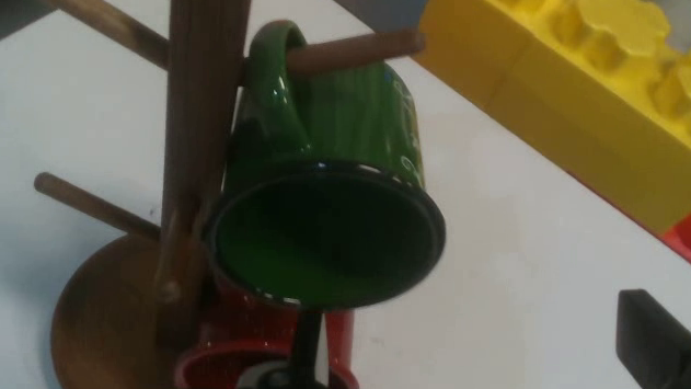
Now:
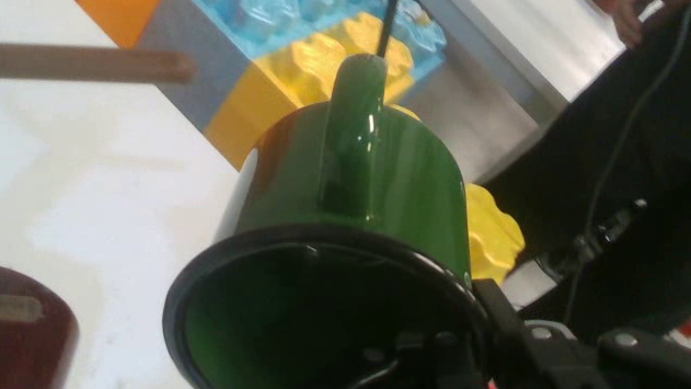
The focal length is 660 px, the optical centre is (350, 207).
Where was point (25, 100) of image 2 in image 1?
hidden
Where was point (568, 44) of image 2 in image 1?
out of view
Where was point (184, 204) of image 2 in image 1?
hidden
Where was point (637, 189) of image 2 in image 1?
out of view
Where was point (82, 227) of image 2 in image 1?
hidden
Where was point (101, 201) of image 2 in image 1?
hidden
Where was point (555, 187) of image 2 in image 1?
out of view
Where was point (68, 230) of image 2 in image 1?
hidden
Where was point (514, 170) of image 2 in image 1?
out of view
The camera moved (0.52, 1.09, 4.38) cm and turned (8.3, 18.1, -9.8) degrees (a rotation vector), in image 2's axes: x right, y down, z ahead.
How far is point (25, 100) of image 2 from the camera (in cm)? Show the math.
In image 1: hidden, so can't triangulate
Depth ≈ 50.3 cm
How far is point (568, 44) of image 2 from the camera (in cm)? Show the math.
In image 1: out of view, so can't triangulate
Depth ≈ 146.8 cm
